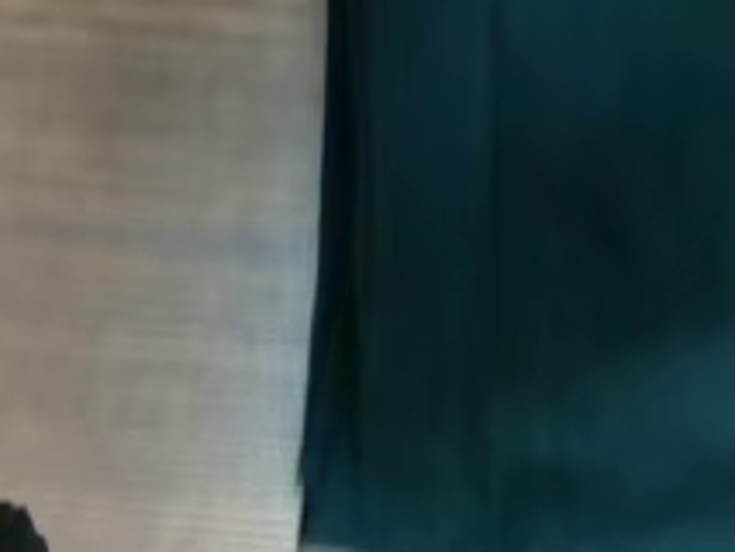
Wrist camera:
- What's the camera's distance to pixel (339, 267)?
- 0.206 meters
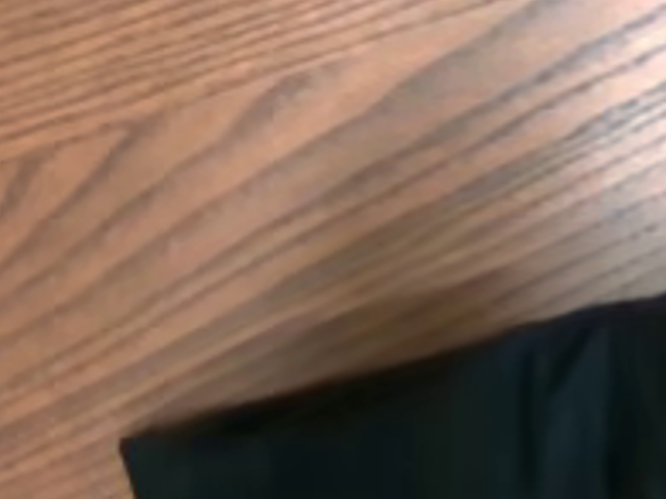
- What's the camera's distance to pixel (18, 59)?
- 0.362 meters
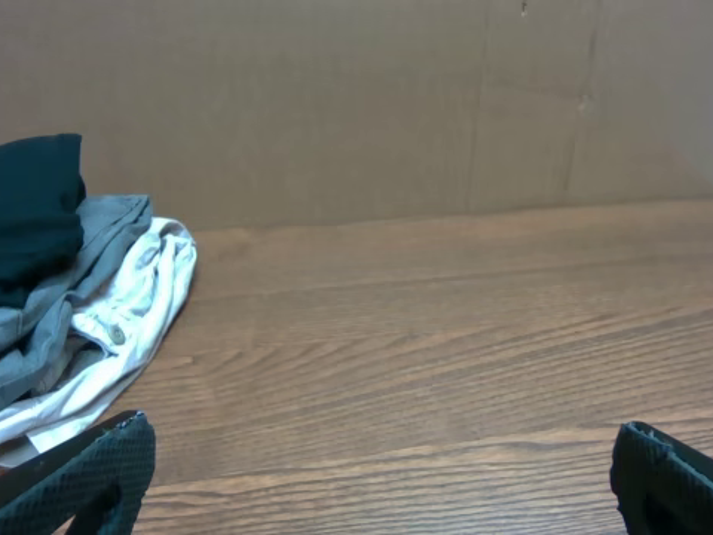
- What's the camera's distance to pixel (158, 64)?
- 0.514 meters
